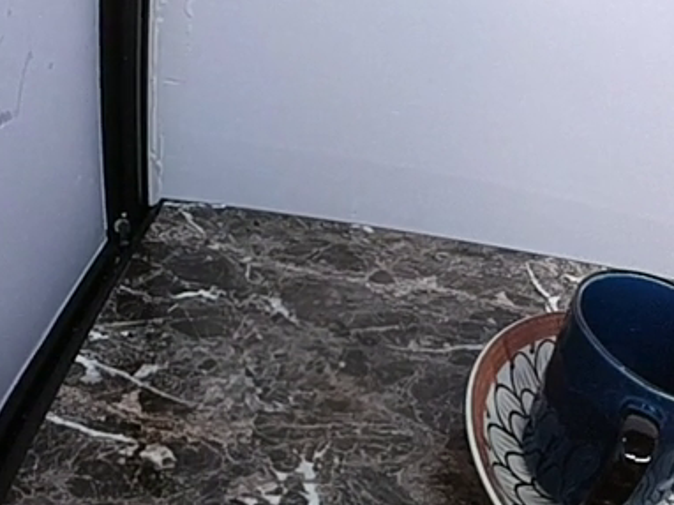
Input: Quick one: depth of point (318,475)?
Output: Maybe 25.9 cm.
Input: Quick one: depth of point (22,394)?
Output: Maybe 32.1 cm.
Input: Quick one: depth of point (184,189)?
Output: Maybe 48.9 cm.
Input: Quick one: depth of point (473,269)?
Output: Maybe 43.1 cm.
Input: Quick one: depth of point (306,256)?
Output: Maybe 41.1 cm.
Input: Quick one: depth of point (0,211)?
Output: Maybe 29.5 cm.
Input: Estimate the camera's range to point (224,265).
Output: Roughly 39.0 cm.
